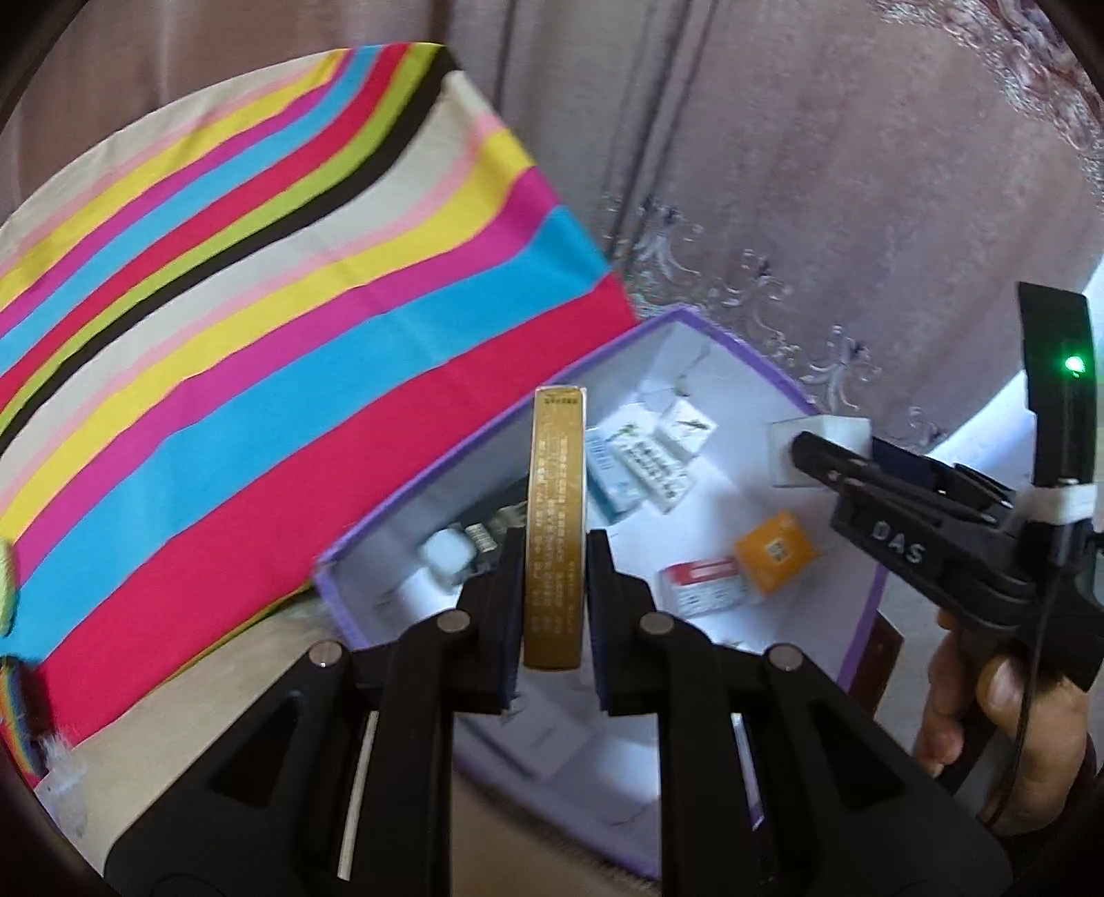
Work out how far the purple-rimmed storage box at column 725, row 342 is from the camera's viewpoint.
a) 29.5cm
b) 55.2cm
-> a) 29.5cm
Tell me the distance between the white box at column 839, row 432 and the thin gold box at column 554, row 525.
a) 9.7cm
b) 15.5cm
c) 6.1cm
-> b) 15.5cm
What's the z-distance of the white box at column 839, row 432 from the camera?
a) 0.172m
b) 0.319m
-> a) 0.172m
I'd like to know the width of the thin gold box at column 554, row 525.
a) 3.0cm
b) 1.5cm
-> b) 1.5cm
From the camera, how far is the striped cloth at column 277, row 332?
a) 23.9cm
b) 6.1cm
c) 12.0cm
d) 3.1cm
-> a) 23.9cm
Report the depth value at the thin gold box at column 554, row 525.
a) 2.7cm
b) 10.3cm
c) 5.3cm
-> b) 10.3cm
